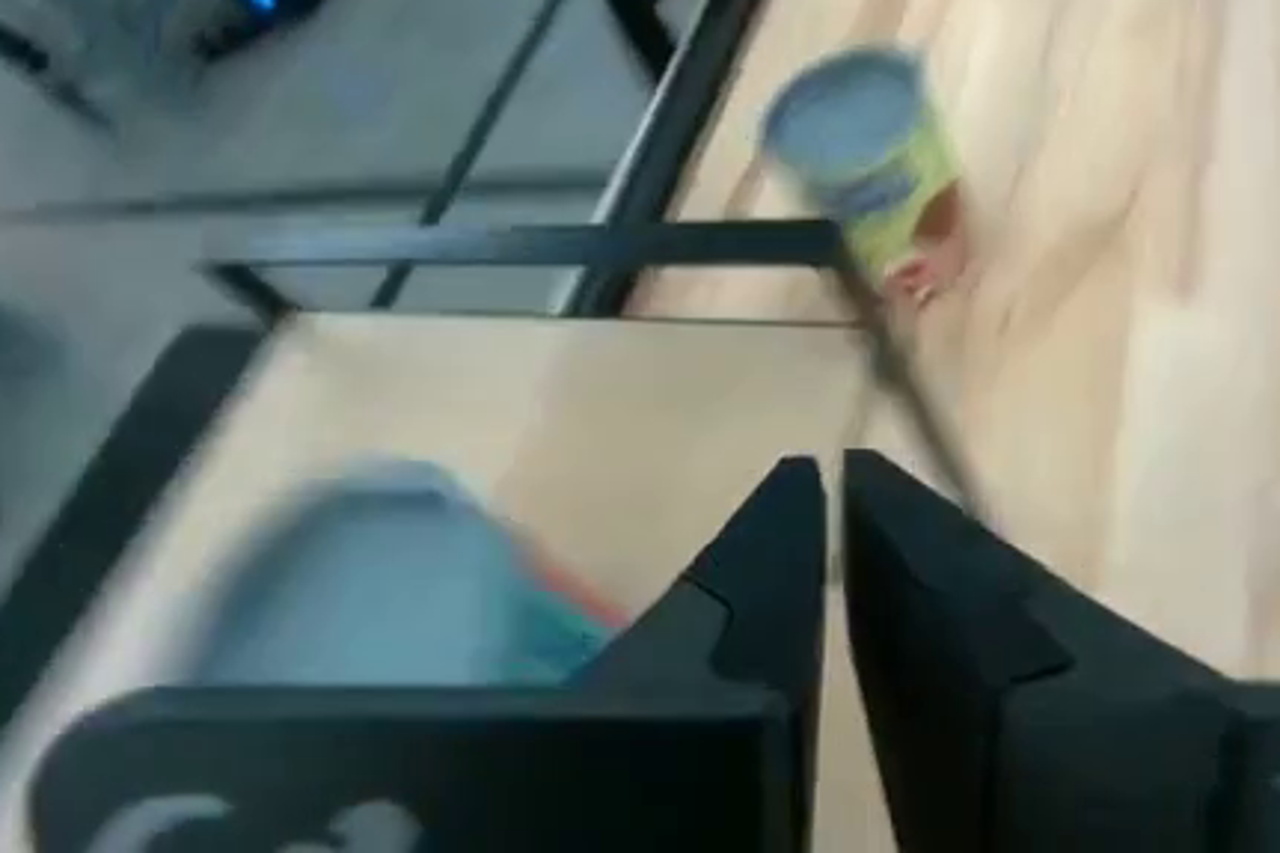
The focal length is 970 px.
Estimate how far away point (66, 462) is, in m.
2.148
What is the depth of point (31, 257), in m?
2.884
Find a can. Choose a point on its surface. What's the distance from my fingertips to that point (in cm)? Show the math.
Where the fingertips would meet: at (823, 496), depth ~ 11.0 cm
Can: at (853, 126), depth ~ 34.7 cm
Ahead = object depth - fingertip depth = 34.7 - 11.0 = 23.7 cm
Right of the fingertips ~ 3.3 cm
Down from the fingertips ~ -9.2 cm
Total distance = sqrt(ahead**2 + right**2 + down**2) = sqrt(23.7**2 + 3.3**2 + (-9.2)**2) = 25.6 cm
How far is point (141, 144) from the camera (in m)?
3.053
